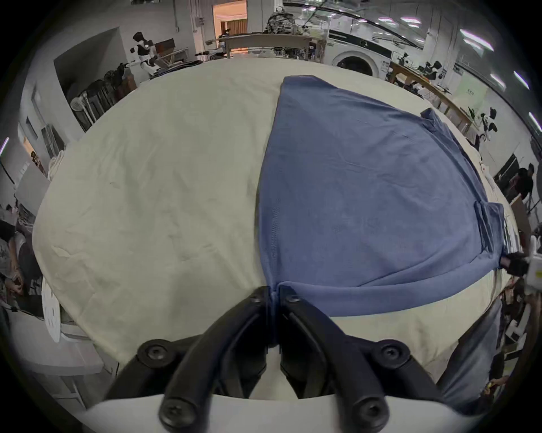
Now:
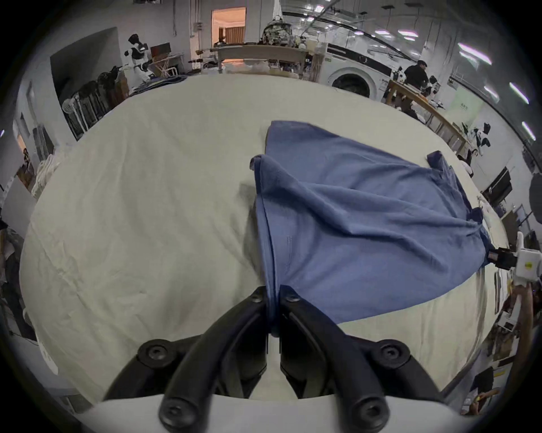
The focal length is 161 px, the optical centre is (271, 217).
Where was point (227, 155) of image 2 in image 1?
[253, 93]
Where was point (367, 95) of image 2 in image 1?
[370, 74]
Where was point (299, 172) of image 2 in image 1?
[307, 101]
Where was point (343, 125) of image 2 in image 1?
[343, 85]
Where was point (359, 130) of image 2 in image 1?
[357, 89]
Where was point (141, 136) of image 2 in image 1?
[176, 92]
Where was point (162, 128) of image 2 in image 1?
[194, 86]
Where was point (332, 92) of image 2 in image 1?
[334, 68]
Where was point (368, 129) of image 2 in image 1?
[365, 90]
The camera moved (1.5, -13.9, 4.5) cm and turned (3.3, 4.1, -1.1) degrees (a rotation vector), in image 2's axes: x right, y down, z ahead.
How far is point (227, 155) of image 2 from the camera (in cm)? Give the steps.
Same point in image 1: (253, 93)
Lens distortion: too large to triangulate
Depth by eye ~ 22.1 cm
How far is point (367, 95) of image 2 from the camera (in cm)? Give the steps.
Same point in image 1: (370, 74)
Lens distortion: too large to triangulate
Depth by eye ~ 95.2 cm
